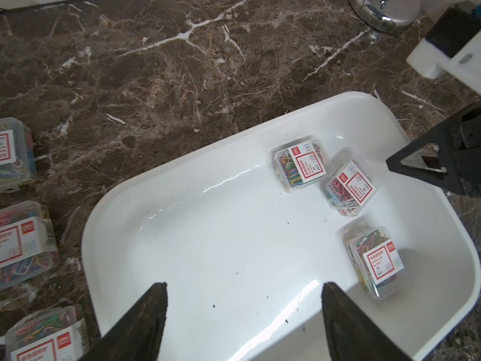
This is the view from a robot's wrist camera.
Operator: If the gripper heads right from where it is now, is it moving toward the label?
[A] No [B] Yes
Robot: [B]
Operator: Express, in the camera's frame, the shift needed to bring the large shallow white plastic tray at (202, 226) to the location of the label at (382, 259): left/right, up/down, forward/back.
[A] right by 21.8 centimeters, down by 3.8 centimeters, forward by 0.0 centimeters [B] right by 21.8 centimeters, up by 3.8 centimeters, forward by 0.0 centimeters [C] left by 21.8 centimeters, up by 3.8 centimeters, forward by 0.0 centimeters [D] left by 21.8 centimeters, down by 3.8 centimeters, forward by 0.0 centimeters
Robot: [A]
